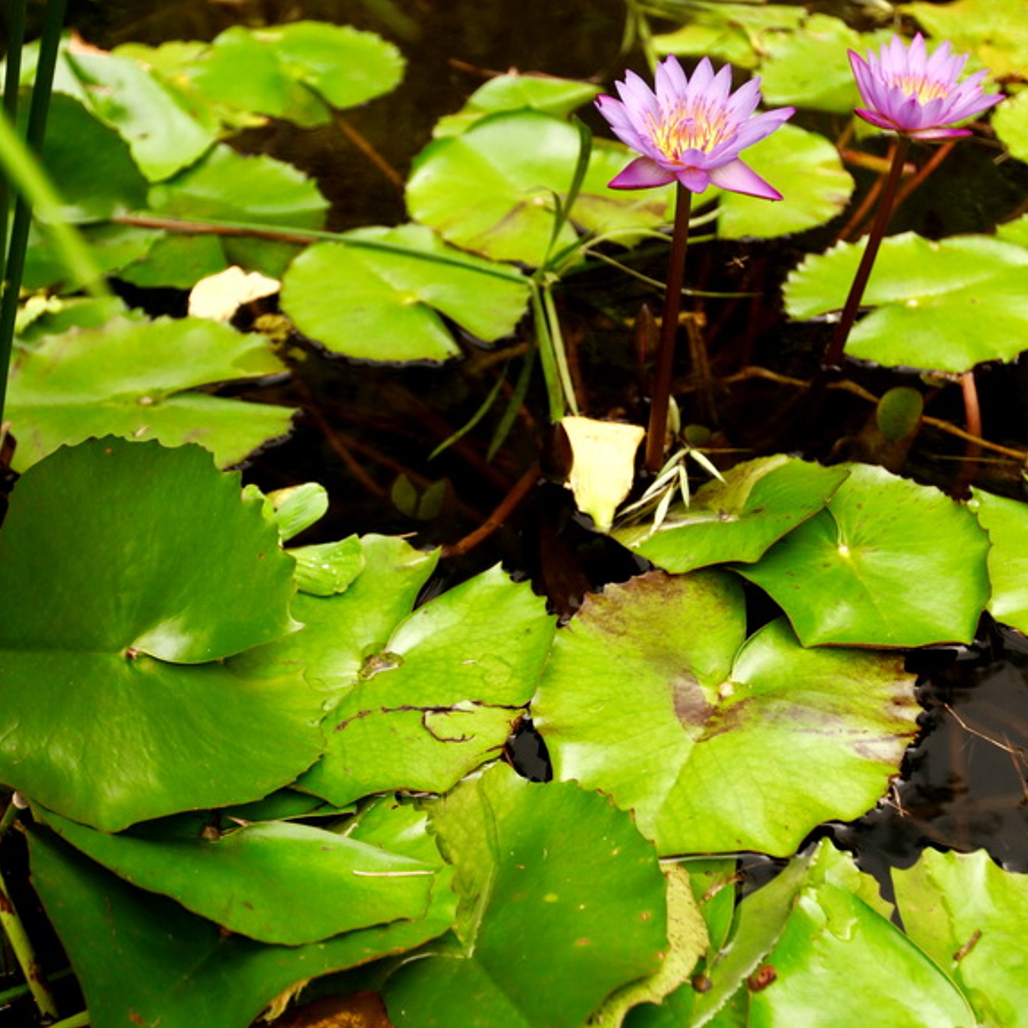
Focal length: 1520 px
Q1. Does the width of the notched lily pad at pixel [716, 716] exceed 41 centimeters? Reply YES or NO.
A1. NO.

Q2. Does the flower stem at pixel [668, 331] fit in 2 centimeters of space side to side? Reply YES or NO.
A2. YES.

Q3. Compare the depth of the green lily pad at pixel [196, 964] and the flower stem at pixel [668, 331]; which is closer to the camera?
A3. The green lily pad.

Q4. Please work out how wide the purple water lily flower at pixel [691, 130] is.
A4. About 11.2 centimeters.

